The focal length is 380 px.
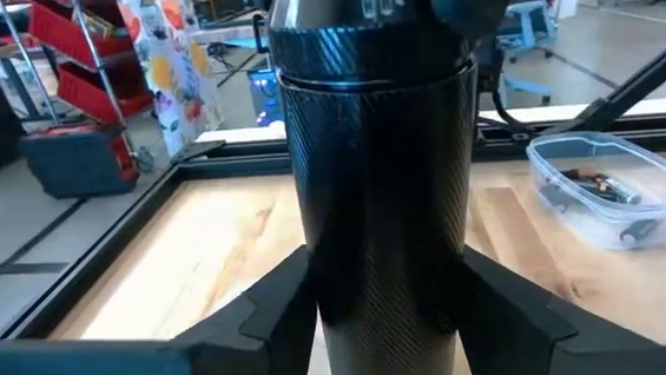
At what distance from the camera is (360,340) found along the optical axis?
8.6 centimetres

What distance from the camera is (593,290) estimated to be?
0.903 feet

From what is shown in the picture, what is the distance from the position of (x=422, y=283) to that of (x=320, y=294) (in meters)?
0.025

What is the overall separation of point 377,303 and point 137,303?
1.045 ft

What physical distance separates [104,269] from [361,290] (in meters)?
0.384

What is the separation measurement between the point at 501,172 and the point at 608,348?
0.415m

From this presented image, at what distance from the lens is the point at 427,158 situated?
68 millimetres

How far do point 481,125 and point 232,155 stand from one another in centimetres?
34.6

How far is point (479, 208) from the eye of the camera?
383 millimetres

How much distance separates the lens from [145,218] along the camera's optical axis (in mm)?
452

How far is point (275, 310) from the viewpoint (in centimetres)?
6.7

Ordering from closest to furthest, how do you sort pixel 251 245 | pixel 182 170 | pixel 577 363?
1. pixel 577 363
2. pixel 251 245
3. pixel 182 170

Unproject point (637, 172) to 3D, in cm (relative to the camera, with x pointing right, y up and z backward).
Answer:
(31.1, 1.5, -37.5)

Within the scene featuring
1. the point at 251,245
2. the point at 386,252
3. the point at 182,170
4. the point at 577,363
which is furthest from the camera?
the point at 182,170

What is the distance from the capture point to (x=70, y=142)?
217.5 cm

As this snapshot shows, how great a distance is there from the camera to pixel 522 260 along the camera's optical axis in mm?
311

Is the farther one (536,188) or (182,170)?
(182,170)

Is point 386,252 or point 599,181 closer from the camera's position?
point 386,252

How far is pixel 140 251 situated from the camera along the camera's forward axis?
0.401m

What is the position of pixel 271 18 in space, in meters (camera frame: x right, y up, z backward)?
(-0.011, 0.030, -0.068)

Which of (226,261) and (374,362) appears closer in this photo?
(374,362)

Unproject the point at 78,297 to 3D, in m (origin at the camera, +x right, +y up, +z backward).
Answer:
(-0.228, -0.099, -0.345)
